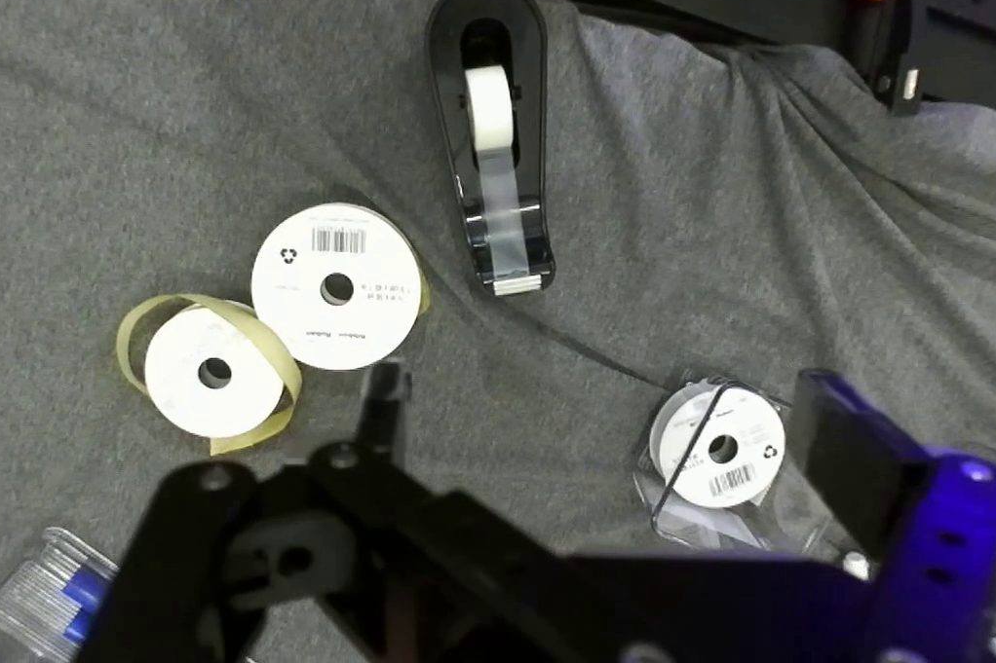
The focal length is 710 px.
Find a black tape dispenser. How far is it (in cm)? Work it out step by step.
Position in the image: (485, 26)
Edges: (444, 138), (545, 134)
Size in pixels = sqrt((545 - 444)^2 + (138 - 134)^2) = 101 px
Actual size: about 5.4 cm
Distance from the camera = focal length * actual size / size in pixels = 710 * 5.4 / 101 = 38.0 cm
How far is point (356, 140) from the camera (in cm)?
43.4
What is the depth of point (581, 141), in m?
0.44
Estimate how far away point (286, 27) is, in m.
0.42
